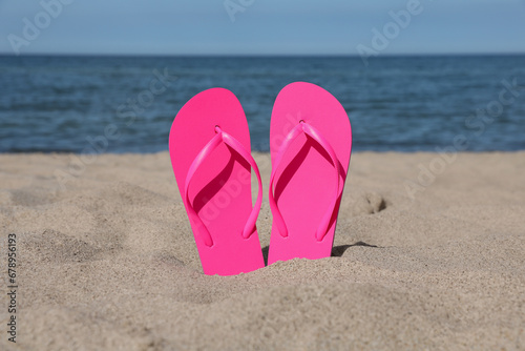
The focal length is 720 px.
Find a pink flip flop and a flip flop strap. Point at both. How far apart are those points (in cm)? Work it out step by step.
Pink flip flop: at (217, 181), depth ~ 86.7 cm
Flip flop strap: at (198, 162), depth ~ 82.3 cm
Difference across the image ~ 2.9 cm
Depth difference = 86.7 - 82.3 = 4.4 cm
Straight-line distance = sqrt(difference across the image**2 + depth difference**2) = sqrt(2.9**2 + 4.4**2) = 5.3 cm
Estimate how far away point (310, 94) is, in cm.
86.6
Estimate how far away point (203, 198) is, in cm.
86.2
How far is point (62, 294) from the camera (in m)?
0.718
